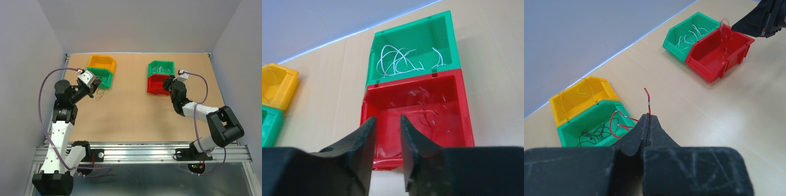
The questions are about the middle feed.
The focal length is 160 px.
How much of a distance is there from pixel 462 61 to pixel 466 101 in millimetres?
145

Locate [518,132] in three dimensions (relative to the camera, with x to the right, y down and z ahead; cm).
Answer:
(17.3, 4.7, 22.2)

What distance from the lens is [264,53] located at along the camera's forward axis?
55.9 centimetres

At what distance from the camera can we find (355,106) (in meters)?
0.357

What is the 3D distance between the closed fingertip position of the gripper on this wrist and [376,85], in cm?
11.5

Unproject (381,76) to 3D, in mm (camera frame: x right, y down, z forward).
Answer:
(-27, -48, 344)

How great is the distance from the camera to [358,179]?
72 mm

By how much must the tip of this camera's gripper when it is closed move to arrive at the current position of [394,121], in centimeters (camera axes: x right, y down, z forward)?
(0.7, 2.2, 14.9)

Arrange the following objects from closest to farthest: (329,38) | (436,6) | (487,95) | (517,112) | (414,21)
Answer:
(517,112) → (487,95) → (414,21) → (436,6) → (329,38)

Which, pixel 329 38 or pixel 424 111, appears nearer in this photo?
pixel 424 111

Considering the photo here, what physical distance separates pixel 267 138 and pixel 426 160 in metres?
0.455

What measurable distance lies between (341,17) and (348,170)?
48.9cm

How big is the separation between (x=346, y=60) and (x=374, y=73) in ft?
0.534

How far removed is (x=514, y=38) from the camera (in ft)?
0.947

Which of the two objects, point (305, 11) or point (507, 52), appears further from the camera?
point (305, 11)

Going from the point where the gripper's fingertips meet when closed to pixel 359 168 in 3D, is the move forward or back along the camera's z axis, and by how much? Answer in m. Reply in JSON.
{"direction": "back", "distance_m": 0.074}

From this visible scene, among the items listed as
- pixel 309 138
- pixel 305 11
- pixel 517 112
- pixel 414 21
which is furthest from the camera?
pixel 305 11

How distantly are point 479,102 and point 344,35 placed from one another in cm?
43.2

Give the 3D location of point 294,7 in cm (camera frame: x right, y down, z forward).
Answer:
(-26.4, -24.4, 42.3)

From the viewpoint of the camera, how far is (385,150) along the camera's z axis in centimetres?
28.0

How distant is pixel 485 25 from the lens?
1.062ft

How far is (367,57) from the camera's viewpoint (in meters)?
0.417

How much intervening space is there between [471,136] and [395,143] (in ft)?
0.452

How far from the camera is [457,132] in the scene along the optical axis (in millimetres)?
249

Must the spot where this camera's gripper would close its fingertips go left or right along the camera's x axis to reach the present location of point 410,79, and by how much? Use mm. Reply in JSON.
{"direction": "right", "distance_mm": 28}

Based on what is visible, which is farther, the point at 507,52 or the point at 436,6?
the point at 436,6

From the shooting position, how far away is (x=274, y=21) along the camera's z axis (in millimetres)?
457
